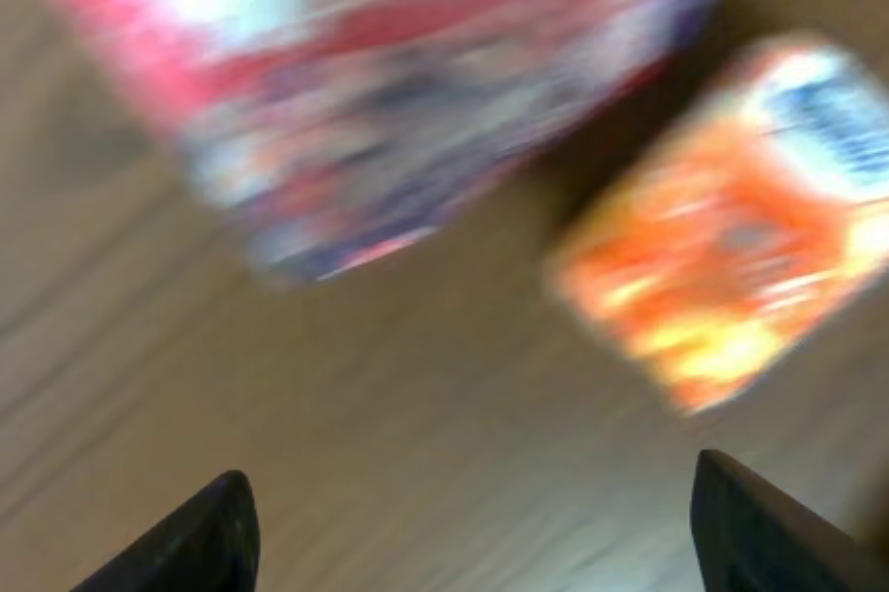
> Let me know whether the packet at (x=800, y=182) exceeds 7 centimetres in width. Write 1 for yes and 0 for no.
0
